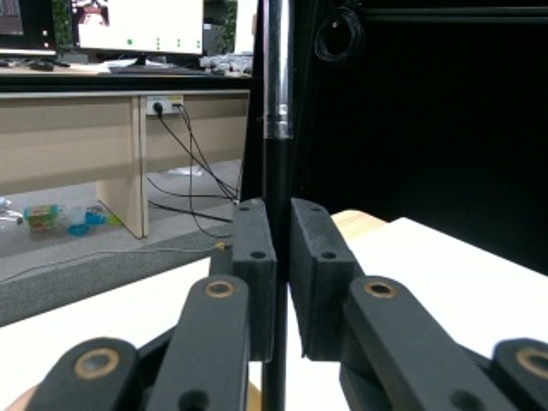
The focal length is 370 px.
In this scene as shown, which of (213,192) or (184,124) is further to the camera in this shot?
(213,192)

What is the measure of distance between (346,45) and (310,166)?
0.46 metres

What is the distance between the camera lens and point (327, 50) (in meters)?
1.29

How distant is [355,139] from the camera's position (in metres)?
1.34

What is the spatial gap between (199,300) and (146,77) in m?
1.05

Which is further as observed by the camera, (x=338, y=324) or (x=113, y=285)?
(x=113, y=285)

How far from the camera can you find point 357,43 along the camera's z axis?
1198 mm

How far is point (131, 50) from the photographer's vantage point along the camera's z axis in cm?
169.8

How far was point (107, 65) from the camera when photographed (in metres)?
1.59

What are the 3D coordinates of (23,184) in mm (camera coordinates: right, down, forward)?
(-979, -84, 1377)

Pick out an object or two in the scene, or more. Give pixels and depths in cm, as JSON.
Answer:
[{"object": "rod", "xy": [274, 172], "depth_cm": 11.0}]

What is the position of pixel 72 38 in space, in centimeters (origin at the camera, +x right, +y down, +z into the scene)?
(-89.1, -74.0, 157.7)

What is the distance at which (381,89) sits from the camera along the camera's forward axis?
123.8cm

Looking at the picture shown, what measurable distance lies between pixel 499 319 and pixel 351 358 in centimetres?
42.0

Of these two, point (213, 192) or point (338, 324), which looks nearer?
point (338, 324)

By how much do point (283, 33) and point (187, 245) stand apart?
1.74m

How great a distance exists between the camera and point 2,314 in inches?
48.51

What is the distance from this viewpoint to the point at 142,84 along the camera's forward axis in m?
0.98
